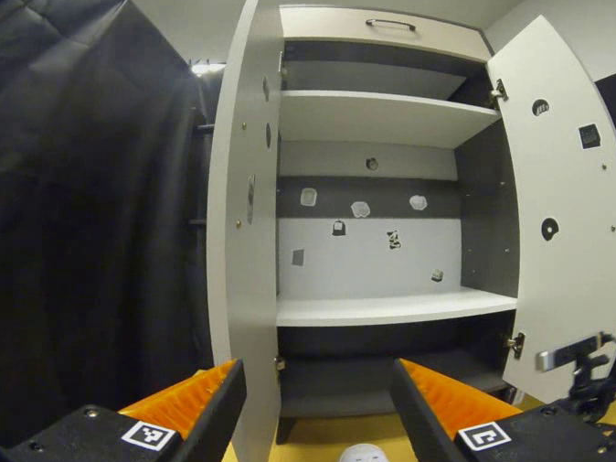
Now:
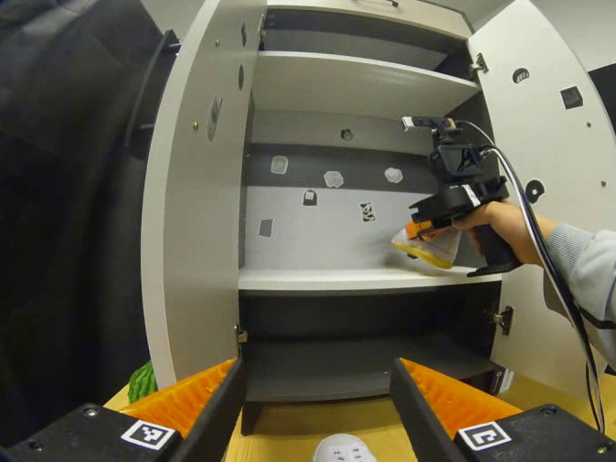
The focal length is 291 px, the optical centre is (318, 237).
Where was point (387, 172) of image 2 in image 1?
[412, 200]
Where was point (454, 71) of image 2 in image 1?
[474, 97]
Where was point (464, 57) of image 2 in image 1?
[484, 80]
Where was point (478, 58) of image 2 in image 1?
[498, 84]
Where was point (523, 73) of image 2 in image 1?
[542, 105]
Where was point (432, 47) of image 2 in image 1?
[452, 71]
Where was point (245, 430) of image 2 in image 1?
[279, 440]
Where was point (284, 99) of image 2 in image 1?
[310, 132]
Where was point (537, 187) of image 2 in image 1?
[552, 225]
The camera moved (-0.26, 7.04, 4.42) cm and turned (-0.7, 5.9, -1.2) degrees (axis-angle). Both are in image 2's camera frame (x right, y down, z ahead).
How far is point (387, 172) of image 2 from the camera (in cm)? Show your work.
Same point in image 1: (412, 200)
Lens distortion: too large to triangulate
Depth by eye ≈ 71.3 cm
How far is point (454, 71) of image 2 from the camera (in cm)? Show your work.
Same point in image 1: (474, 97)
Lens distortion: too large to triangulate
Depth by eye ≈ 55.2 cm
